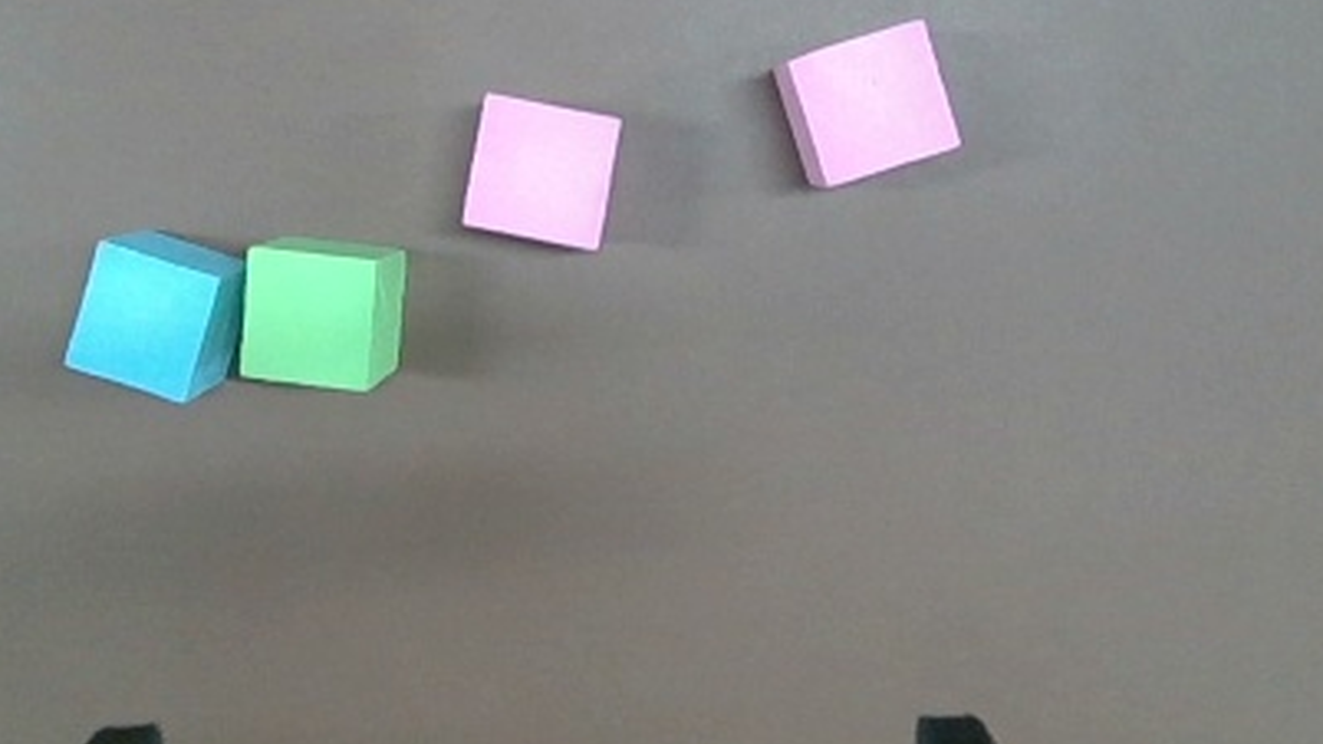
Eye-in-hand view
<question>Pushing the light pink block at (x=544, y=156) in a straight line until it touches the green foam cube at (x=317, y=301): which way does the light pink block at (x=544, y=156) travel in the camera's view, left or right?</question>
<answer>left</answer>
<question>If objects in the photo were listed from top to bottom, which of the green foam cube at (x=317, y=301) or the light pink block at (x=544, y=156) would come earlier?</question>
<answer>the light pink block</answer>
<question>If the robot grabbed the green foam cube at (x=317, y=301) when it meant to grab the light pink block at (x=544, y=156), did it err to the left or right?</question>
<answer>left</answer>
